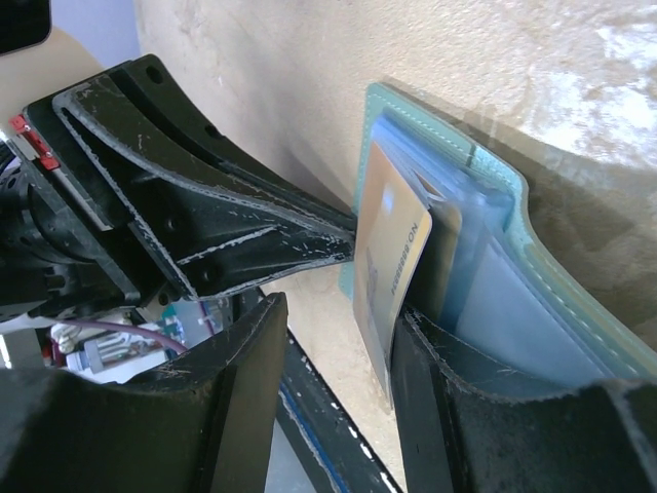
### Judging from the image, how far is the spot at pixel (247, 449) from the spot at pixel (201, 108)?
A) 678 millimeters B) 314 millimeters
B

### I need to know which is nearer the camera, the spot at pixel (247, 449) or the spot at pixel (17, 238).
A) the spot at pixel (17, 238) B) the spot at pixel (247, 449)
B

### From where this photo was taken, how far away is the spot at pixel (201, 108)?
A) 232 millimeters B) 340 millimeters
B

